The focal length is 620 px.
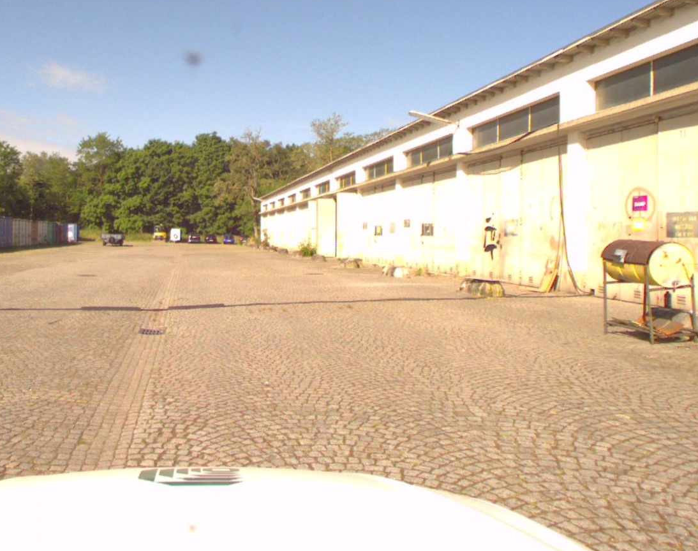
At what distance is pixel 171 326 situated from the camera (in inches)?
420

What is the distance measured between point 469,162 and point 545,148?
4.31 m

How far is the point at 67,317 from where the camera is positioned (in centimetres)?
1052

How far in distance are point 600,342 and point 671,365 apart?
1.62 metres

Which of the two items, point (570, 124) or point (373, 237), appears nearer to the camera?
point (570, 124)

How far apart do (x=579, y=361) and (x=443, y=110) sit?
605 inches

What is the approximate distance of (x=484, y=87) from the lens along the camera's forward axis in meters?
19.2

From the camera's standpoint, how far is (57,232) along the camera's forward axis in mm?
65846

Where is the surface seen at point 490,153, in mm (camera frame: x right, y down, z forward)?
(3866, -3605, 19853)

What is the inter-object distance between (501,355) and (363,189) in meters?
25.2

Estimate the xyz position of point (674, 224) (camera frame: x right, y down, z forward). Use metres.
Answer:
(5.71, -1.00, 13.53)

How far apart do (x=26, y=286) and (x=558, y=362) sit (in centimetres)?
1370

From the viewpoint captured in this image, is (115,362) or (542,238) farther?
(542,238)

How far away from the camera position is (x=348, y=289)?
1700cm

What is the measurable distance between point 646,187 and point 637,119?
143 centimetres

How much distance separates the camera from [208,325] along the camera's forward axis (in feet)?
34.5

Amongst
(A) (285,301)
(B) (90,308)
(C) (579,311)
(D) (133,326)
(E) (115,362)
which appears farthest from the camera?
(A) (285,301)

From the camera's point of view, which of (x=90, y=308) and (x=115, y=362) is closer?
(x=115, y=362)

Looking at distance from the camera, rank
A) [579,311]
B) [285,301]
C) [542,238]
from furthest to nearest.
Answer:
[542,238]
[285,301]
[579,311]

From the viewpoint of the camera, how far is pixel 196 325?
1054 cm

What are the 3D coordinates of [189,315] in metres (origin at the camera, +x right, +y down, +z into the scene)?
(-3.12, 0.79, 11.71)

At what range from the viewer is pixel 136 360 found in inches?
293

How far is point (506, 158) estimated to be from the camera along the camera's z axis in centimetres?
1929
